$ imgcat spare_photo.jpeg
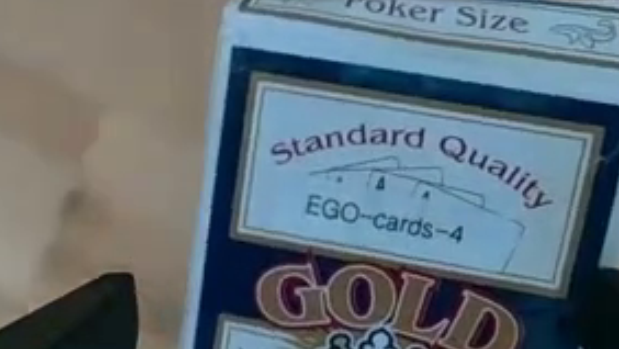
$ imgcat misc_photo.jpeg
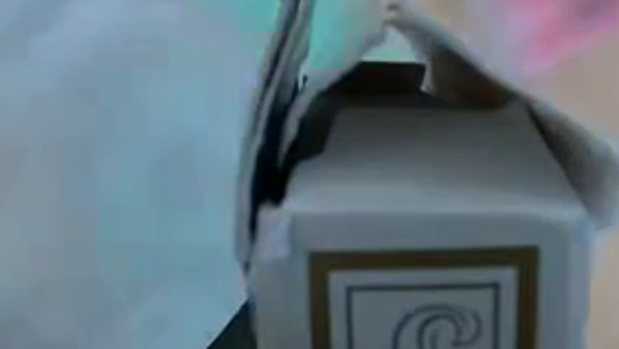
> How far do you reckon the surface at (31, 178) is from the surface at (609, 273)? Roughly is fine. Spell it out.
twenty centimetres
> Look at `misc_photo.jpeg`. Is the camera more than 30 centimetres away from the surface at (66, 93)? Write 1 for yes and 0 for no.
0
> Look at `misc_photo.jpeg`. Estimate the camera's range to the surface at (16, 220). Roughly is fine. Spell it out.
twenty-one centimetres
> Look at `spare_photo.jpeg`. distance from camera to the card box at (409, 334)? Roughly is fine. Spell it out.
ten centimetres
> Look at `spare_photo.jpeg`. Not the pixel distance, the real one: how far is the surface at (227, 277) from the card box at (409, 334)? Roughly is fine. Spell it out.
three centimetres
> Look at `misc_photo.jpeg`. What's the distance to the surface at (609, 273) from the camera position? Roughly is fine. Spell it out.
twenty-five centimetres
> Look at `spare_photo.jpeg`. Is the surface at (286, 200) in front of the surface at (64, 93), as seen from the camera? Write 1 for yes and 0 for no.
1
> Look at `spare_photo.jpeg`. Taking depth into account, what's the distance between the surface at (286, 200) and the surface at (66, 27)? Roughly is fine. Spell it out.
five centimetres
